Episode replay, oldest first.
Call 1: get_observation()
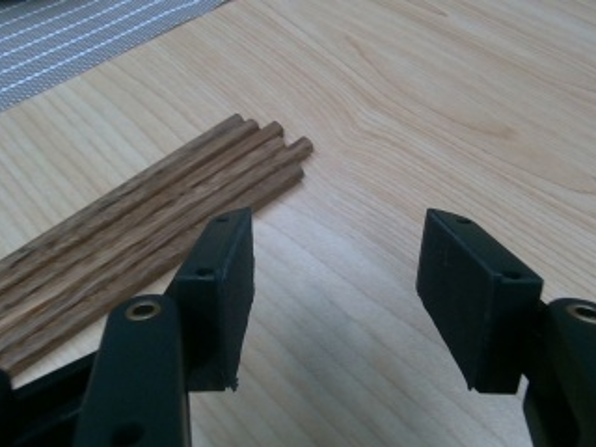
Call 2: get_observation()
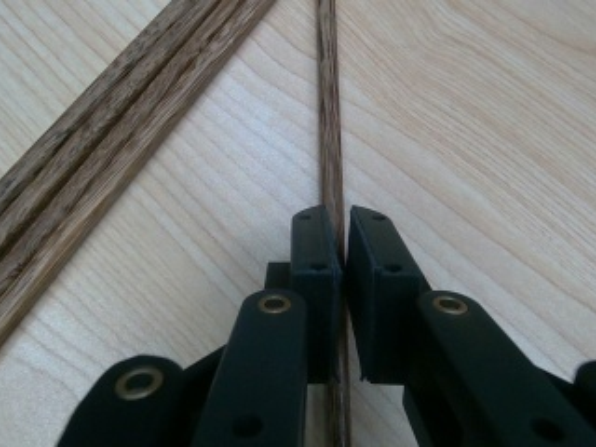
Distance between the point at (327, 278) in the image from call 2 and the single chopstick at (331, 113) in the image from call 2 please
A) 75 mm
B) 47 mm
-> A
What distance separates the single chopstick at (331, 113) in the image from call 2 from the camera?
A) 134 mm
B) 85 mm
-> A
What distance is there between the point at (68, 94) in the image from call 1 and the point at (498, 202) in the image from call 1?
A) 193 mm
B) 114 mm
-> A
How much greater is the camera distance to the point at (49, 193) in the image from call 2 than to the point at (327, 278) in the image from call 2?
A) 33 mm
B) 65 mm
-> A
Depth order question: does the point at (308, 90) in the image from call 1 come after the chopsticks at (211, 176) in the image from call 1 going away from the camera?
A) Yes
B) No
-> A
